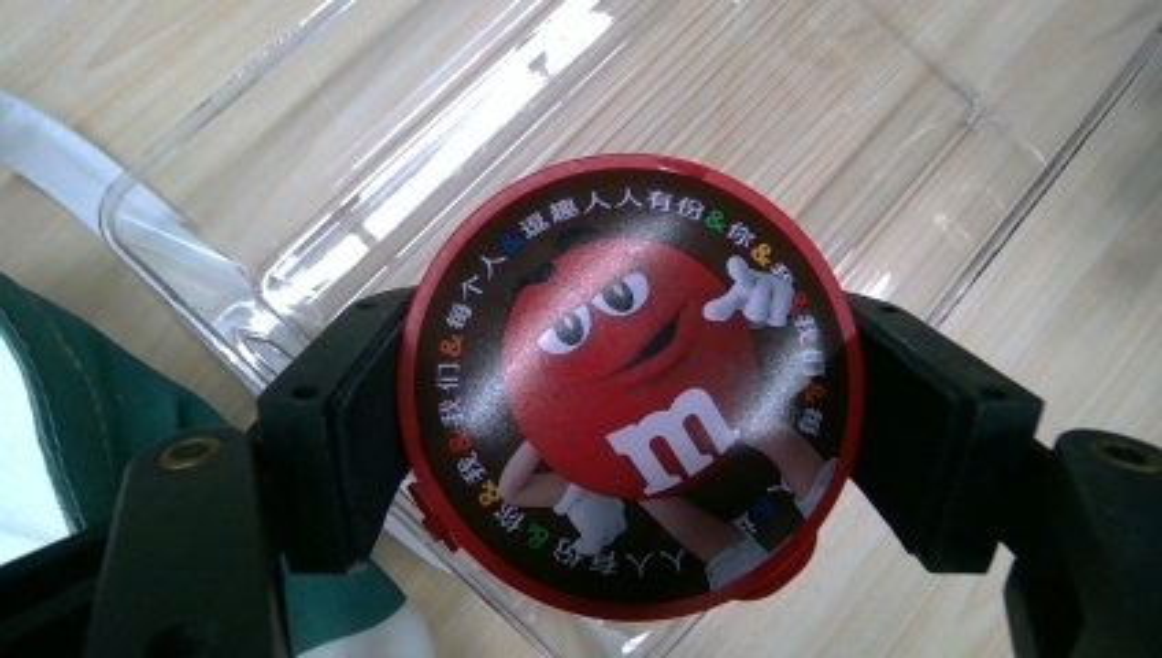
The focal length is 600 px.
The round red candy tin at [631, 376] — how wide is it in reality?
0.063 m
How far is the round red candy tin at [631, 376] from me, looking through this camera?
0.079 m
